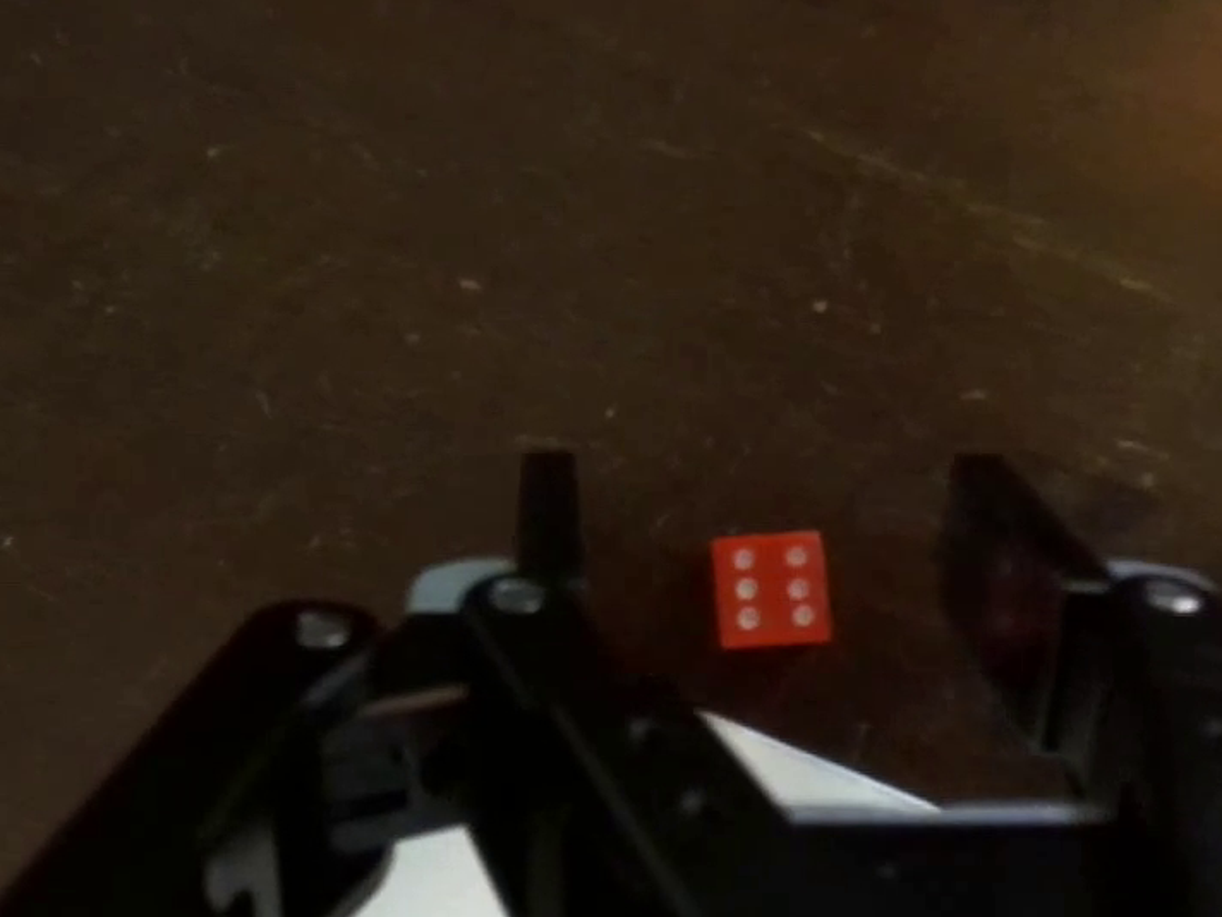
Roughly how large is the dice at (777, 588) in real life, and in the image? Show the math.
True span ≈ 1.5 cm
Edge pixels: (714, 594), (825, 585)
Apparent span = √((825 − 714)² + (594 − 585)²) = 111 px
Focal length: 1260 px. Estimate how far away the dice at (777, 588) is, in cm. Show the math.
Distance from the camera = focal length × true span / apparent span = 1260 × 1.5 / 111 = 17.0 cm
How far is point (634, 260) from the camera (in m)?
0.197
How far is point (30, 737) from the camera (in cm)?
19.7
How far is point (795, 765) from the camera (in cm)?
18.0
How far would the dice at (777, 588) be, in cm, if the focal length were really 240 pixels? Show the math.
Distance from the camera = focal length × true span / apparent span = 240 × 1.5 / 111 = 3.2 cm
